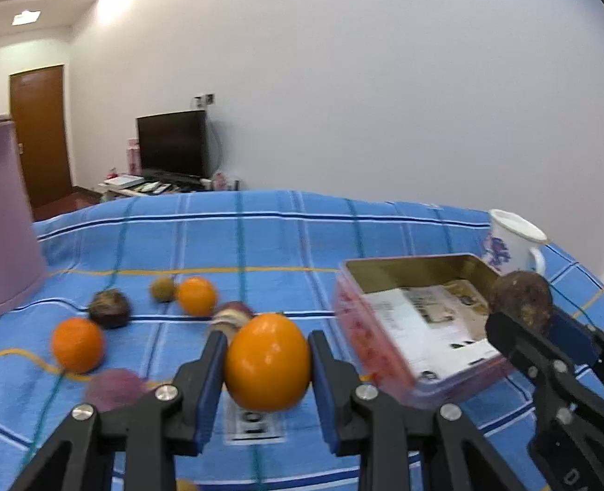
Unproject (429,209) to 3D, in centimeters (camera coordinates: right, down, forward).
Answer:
(21.0, -6.1, 43.3)

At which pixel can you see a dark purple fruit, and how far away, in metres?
(110, 308), 0.210 metres

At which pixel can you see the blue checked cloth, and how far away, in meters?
(228, 238), 0.347 meters

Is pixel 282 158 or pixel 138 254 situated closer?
pixel 138 254

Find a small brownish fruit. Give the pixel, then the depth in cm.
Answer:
(163, 289), 25.7 cm

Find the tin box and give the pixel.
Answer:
(414, 266)

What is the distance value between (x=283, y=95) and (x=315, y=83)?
0.653ft

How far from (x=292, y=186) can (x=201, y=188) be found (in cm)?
55.4

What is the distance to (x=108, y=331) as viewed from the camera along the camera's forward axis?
0.685ft

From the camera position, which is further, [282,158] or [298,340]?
[282,158]

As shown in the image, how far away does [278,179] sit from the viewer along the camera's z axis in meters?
1.59

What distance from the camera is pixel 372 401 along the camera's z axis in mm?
73

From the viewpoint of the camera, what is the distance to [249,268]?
0.33m

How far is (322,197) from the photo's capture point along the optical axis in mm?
407

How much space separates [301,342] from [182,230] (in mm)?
285

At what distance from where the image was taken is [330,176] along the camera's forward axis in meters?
1.44

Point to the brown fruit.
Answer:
(520, 299)

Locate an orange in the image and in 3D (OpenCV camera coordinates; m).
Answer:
(268, 361), at (-0.011, 0.041, 0.094)

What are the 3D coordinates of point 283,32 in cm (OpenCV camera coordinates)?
(-5.8, -116.3, 123.6)

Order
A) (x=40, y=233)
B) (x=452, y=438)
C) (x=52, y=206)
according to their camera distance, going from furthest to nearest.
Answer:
1. (x=52, y=206)
2. (x=40, y=233)
3. (x=452, y=438)

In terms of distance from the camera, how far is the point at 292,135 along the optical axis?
1.46m

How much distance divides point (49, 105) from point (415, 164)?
4498mm

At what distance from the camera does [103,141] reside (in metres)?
2.44
